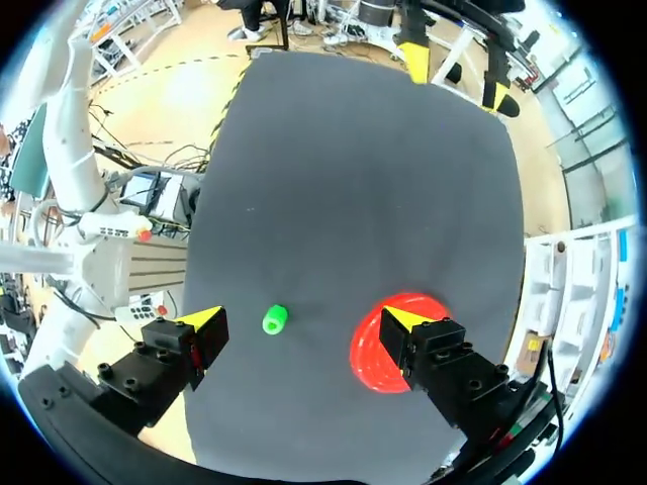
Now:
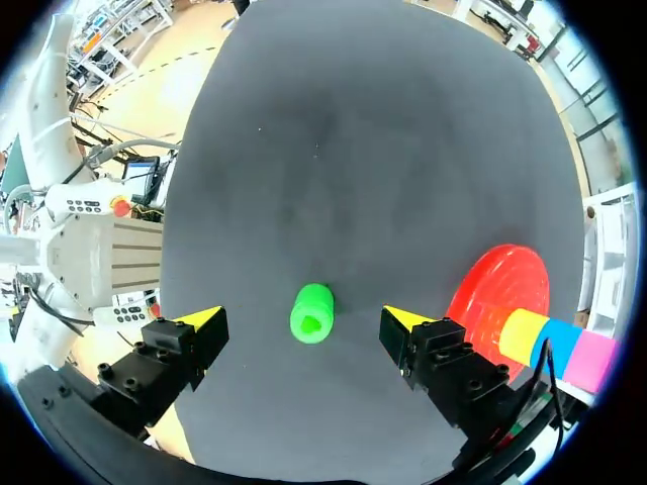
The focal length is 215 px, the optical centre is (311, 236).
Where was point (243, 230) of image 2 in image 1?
[244, 272]
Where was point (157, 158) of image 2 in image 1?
[158, 172]
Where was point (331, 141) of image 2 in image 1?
[297, 224]
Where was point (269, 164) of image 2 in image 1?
[260, 235]
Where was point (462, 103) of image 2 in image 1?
[399, 189]
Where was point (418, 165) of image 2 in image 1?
[348, 241]
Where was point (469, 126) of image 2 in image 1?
[398, 209]
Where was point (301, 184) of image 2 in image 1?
[278, 250]
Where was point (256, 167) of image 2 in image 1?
[252, 235]
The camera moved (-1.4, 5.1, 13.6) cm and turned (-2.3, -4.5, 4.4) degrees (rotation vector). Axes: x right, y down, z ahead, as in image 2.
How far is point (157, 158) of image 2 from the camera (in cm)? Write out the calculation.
Match in image 1: (158, 172)
Lens distortion: too large to triangulate
Depth by eye ≈ 66.0 cm
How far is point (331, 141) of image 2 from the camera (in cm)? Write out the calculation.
Match in image 1: (297, 224)
Lens distortion: too large to triangulate
Depth by eye ≈ 16.6 cm
